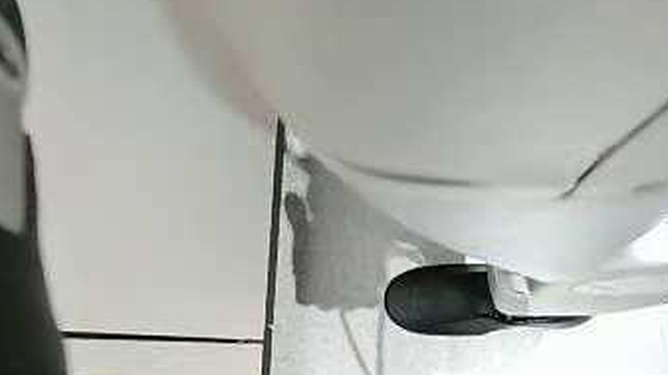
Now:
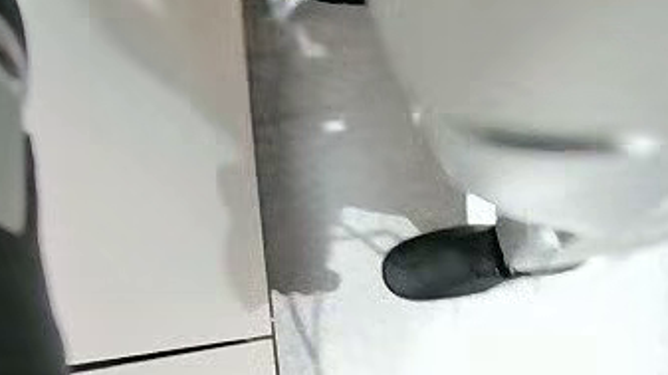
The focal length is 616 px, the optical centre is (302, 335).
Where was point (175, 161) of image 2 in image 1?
[191, 159]
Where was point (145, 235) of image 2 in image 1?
[145, 223]
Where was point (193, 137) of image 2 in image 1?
[214, 140]
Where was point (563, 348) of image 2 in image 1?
out of view
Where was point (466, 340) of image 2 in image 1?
out of view
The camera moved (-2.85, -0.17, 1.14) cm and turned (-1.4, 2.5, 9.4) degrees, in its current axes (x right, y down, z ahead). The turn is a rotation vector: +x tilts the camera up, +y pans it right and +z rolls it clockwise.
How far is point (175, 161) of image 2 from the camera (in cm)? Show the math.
Match in image 1: (191, 159)
Lens distortion: small
With the camera's turn undone = (191, 159) rotated by (1.4, -2.5, -9.4) degrees = (133, 164)
Shift in x = 133 - 175 = -42 px
Pixels from centre = 133 - 302 = -169 px
Depth = (focal length * move right - pixels from centre * move ahead) / shift = (616 * (-2.85) - (-169) * 1.14) / (-42) = (-1755.6 - (-192.66)) / (-42) = -1562.94 / (-42) = 37.2 cm
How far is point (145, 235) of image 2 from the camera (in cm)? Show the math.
Match in image 1: (145, 223)
Lens distortion: small
With the camera's turn undone = (145, 223) rotated by (1.4, -2.5, -9.4) degrees = (98, 236)
Shift in x = 98 - 145 = -47 px
Pixels from centre = 98 - 302 = -204 px
Depth = (focal length * move right - pixels from centre * move ahead) / shift = (616 * (-2.85) - (-204) * 1.14) / (-47) = (-1755.6 - (-232.56)) / (-47) = -1523.04 / (-47) = 32.4 cm
